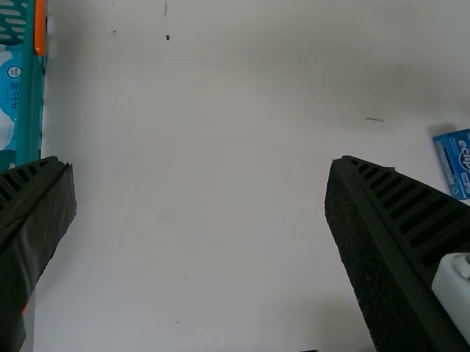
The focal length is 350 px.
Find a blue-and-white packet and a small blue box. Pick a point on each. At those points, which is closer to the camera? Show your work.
Blue-and-white packet: at (3, 60), depth ≈ 45.1 cm
Small blue box: at (463, 168), depth ≈ 38.5 cm
Comparison: 38.5 < 45.1
Closer to the camera: small blue box
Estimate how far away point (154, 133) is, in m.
0.369
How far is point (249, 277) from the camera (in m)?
0.354
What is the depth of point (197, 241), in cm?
35.4
